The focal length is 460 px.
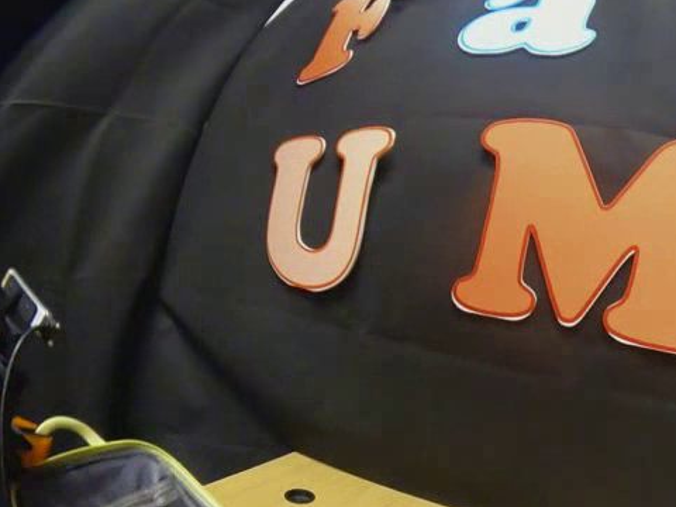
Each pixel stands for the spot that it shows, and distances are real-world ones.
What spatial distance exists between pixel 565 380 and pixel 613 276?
167 millimetres

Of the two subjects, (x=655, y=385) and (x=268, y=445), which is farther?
(x=268, y=445)

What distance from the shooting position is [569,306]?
1.629ft

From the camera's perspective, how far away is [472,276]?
58.9 centimetres

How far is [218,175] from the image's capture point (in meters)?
1.061

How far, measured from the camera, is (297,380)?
0.807m

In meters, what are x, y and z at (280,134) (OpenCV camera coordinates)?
(-0.147, -0.281, 0.938)

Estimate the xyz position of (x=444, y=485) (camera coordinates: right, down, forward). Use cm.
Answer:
(14.4, 41.8, 63.0)

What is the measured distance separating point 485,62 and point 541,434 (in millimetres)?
654

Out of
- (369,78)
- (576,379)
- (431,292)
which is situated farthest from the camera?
(369,78)

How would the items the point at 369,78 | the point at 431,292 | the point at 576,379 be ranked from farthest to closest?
1. the point at 369,78
2. the point at 431,292
3. the point at 576,379

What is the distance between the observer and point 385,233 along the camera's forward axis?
0.693 m

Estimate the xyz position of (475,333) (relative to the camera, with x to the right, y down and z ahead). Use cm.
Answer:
(18.6, 12.3, 58.4)

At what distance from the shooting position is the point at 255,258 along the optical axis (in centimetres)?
89.9

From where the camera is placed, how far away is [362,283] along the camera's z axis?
0.712 m

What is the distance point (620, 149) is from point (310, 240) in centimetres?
51.9

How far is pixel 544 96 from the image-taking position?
573mm

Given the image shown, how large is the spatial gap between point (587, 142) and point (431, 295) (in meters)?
0.318

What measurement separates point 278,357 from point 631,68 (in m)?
0.786

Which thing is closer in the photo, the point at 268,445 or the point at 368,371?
the point at 368,371

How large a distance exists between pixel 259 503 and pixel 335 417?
8.75 inches

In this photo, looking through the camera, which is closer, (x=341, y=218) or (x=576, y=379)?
(x=576, y=379)

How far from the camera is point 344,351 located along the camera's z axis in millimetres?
734
